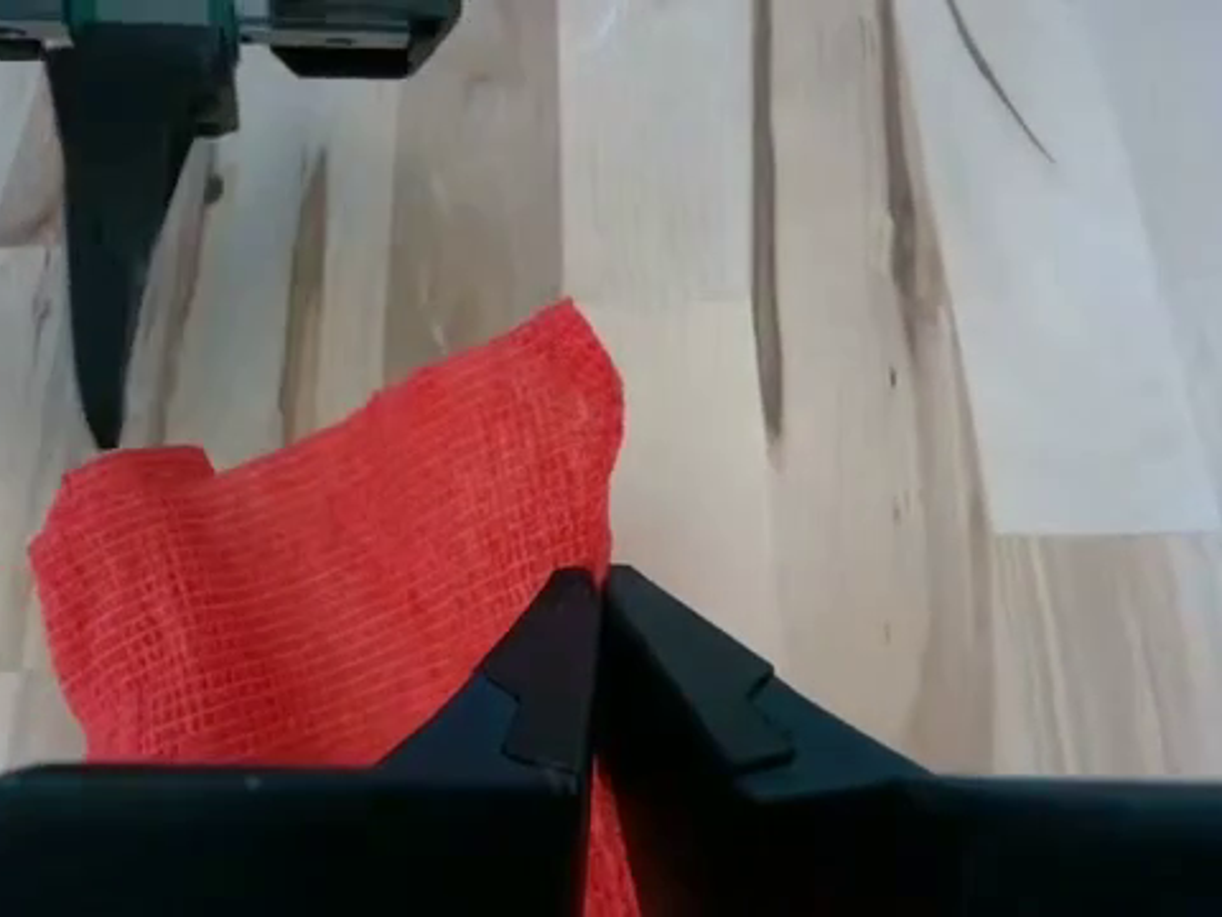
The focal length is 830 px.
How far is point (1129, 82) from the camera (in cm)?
19.6
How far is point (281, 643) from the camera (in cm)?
14.3
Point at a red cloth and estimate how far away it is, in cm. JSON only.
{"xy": [281, 597], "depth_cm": 14.6}
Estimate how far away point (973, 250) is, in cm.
18.8
